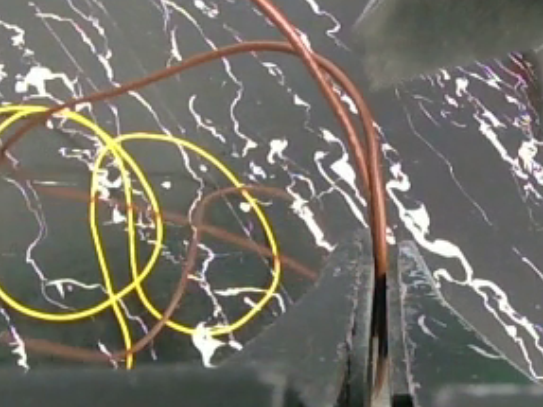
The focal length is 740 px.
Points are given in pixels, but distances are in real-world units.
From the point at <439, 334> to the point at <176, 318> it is 13 inches.
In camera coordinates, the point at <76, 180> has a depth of 17 inches.
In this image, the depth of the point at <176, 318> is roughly 16 inches.
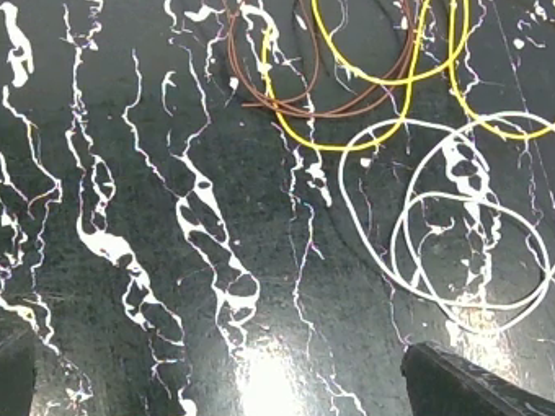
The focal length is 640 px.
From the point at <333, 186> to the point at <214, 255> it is 3 inches.
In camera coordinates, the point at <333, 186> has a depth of 15 inches.
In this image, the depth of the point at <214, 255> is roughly 14 inches.
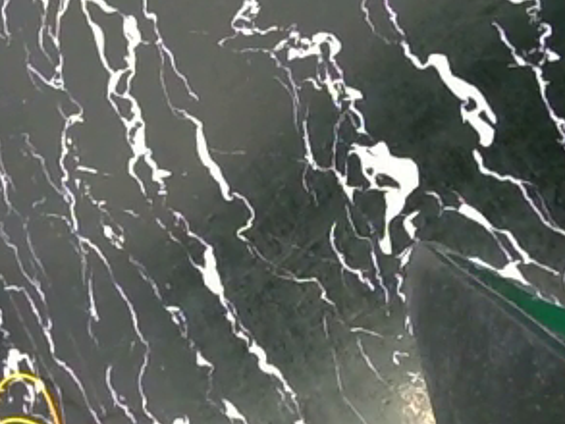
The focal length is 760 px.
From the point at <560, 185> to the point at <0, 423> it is 17 inches.
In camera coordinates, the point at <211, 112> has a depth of 18 inches.
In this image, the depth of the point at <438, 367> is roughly 5 inches.
